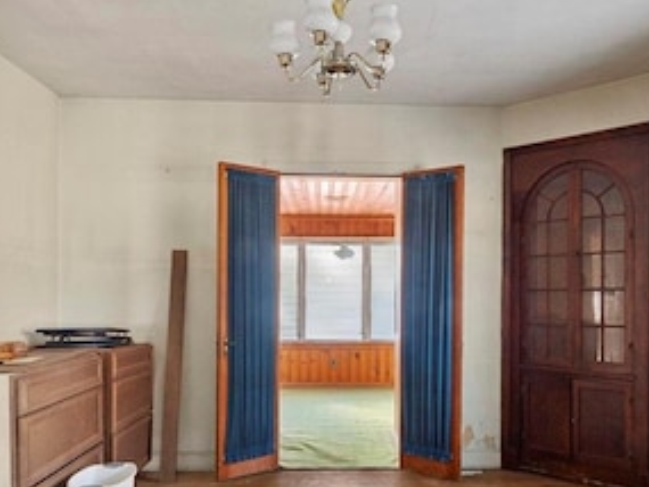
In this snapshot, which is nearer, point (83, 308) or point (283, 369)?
point (83, 308)

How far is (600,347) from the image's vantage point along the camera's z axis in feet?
12.6

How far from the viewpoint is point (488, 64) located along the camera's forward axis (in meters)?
3.71

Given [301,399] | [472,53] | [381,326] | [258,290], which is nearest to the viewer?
[472,53]

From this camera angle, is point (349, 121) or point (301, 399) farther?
point (301, 399)

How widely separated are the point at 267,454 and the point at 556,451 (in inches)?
83.9

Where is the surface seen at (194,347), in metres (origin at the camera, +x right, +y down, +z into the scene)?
(-0.97, 0.81, 4.43)

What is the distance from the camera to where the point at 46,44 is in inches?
141

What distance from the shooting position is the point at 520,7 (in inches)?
117

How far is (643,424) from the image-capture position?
3.56 m

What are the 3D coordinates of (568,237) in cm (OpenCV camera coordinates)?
(177, -3, 410)

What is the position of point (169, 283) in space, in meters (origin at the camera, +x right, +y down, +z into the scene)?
(-1.15, 0.32, 4.45)

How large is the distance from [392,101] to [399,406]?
2.36 metres

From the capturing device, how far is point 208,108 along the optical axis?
456cm

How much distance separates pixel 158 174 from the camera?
4.53 meters

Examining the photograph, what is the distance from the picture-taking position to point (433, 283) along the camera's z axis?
14.2 feet

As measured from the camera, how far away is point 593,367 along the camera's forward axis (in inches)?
152

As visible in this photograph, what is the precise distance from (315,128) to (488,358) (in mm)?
2236

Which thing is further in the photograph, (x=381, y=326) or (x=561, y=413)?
(x=381, y=326)

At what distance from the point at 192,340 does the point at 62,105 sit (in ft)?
6.57

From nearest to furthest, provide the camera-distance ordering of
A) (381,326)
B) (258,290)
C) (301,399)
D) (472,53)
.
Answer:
(472,53), (258,290), (301,399), (381,326)

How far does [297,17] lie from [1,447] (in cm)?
242

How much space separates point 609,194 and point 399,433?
2.32 meters
